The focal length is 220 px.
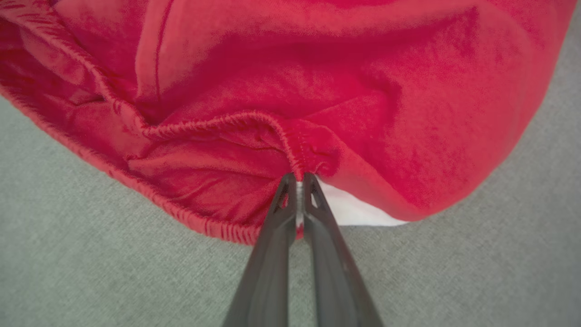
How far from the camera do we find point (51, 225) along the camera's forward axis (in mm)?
126

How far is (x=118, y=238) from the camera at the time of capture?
4.76 inches

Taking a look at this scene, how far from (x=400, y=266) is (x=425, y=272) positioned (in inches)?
0.55

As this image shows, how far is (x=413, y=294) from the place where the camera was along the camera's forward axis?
0.112m

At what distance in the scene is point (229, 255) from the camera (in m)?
0.115

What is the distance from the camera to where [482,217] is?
11.8 cm

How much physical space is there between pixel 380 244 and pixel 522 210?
0.281 feet

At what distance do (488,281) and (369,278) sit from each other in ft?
0.216

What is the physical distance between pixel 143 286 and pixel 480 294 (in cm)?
18.0

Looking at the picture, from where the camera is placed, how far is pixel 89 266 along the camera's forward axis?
119 mm

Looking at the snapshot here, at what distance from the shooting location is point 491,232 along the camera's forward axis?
11.7cm

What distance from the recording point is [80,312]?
0.376 ft

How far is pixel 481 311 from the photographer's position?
111 millimetres

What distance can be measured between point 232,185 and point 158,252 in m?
0.054

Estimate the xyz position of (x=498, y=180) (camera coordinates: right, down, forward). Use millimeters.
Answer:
(117, 4, 120)

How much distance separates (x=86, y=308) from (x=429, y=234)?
0.192 meters

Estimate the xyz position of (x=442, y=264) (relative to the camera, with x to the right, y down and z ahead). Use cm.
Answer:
(8.0, 4.8, 11.4)

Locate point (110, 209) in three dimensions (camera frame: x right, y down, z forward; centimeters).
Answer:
(-10.5, 2.1, 12.5)
